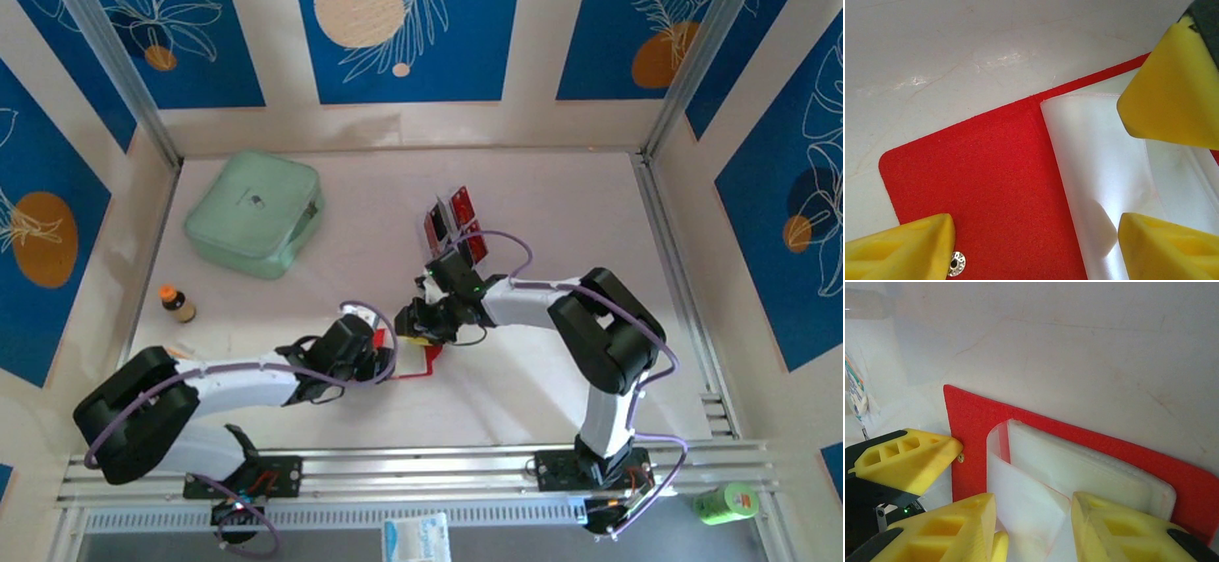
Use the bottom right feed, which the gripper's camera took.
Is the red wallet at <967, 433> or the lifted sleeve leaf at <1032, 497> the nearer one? lifted sleeve leaf
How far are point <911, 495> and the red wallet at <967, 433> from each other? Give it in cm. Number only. 6.5
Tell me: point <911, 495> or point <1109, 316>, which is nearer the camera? point <1109, 316>
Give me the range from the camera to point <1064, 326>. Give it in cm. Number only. 8.1
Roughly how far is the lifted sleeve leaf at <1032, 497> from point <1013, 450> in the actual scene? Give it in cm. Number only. 2.5
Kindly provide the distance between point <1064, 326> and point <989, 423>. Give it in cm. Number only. 7.2
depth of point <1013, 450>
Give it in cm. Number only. 11.9
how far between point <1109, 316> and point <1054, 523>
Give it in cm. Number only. 9.2
